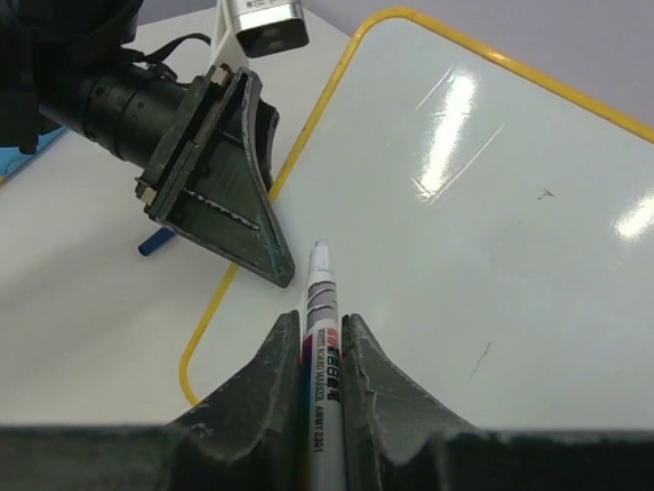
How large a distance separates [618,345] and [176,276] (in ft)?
1.109

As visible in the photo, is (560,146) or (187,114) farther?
(187,114)

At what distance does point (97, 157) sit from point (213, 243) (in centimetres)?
29.7

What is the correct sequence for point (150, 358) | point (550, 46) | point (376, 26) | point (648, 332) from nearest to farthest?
point (648, 332), point (376, 26), point (150, 358), point (550, 46)

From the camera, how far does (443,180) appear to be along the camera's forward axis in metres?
0.302

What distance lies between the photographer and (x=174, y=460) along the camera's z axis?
0.033 metres

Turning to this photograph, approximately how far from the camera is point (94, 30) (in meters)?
0.313

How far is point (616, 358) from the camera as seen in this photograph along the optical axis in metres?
0.266

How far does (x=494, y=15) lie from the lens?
65.0cm

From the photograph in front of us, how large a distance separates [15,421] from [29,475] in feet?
1.333

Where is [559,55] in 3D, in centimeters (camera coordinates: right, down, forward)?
(25.4, -20.7, 61.8)

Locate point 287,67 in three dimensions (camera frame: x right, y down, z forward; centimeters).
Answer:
(-5.0, -22.7, 72.5)

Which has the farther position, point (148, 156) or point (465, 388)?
point (148, 156)

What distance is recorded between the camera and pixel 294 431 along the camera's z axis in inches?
2.93

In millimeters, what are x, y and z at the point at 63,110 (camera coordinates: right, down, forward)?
(-156, -80, 335)

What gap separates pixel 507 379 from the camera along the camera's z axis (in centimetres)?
28.8

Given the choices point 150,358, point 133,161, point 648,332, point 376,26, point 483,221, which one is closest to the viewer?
point 648,332

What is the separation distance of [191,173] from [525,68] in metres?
0.184

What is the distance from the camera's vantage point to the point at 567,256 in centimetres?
27.6

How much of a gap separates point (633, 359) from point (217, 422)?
24.6cm

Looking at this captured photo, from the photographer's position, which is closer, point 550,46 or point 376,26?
point 376,26

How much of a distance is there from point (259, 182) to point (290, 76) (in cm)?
43.7

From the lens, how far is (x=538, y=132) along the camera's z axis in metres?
0.281
